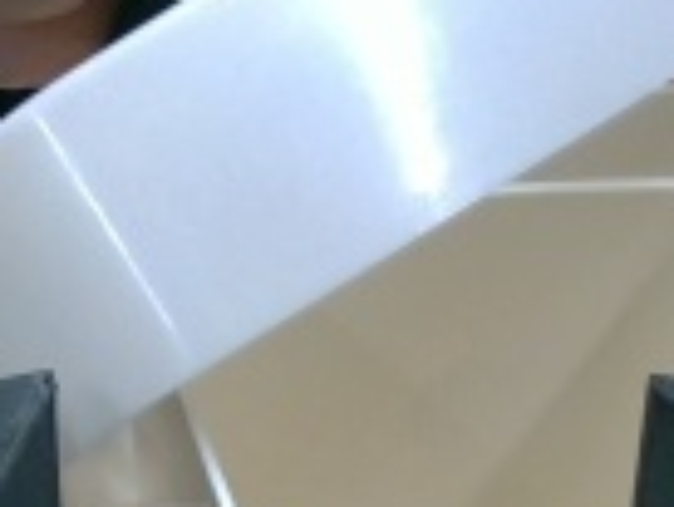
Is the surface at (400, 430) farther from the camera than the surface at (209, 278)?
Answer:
Yes
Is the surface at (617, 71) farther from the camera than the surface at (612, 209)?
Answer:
No
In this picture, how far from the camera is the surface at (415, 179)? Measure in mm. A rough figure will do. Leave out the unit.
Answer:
132
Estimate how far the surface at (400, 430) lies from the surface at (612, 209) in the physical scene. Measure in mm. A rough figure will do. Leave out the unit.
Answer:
72
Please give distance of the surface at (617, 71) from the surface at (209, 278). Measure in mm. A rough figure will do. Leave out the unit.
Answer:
55
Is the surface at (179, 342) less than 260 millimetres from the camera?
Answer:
Yes
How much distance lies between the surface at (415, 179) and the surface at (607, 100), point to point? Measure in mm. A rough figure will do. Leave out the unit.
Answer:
25
